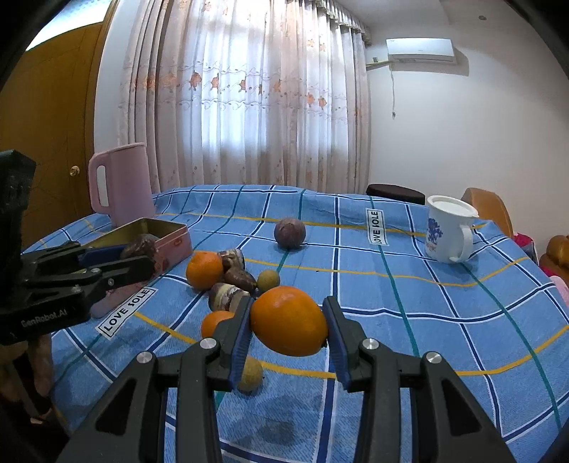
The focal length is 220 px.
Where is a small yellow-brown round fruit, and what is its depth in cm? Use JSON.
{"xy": [269, 279], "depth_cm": 24.2}
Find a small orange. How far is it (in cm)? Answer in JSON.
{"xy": [204, 270], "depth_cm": 23.5}
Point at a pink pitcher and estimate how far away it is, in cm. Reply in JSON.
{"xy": [127, 177], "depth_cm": 43.0}
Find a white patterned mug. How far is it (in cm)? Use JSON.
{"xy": [451, 216], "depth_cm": 26.5}
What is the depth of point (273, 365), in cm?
15.6
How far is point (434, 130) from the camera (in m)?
1.706
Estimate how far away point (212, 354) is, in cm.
6.8
